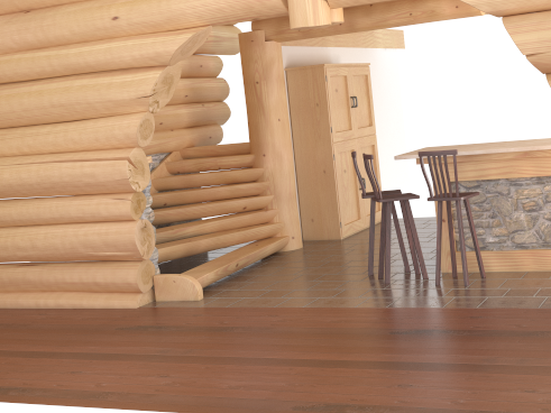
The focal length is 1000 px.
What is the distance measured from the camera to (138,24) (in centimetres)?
980

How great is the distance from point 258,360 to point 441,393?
1.69 metres

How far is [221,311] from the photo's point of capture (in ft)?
31.6

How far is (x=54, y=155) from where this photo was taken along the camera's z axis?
1052cm

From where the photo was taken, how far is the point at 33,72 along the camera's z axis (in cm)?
1048

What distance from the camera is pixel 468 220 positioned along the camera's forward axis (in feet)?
32.7

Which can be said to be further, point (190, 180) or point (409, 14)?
point (190, 180)

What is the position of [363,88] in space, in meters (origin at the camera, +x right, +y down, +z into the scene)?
(1.31, -1.77, 14.86)

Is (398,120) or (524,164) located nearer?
(524,164)

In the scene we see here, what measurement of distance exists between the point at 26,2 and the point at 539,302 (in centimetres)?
599

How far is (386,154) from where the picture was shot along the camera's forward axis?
1740 cm

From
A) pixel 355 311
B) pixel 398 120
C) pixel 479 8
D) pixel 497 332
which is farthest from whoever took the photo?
pixel 398 120

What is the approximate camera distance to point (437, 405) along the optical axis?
621cm

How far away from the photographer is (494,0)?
8330 millimetres

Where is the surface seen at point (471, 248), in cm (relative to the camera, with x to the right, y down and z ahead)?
(203, 43, 1045)

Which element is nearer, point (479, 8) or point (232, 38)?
point (479, 8)

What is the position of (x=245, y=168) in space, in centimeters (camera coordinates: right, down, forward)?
(-40, -50, 1316)

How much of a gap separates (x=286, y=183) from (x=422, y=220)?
8.86 ft

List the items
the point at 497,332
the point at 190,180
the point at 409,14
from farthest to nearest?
1. the point at 190,180
2. the point at 409,14
3. the point at 497,332

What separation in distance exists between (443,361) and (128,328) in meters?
3.30

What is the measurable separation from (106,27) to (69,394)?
4199mm

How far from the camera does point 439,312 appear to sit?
872 centimetres

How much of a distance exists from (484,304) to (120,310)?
143 inches
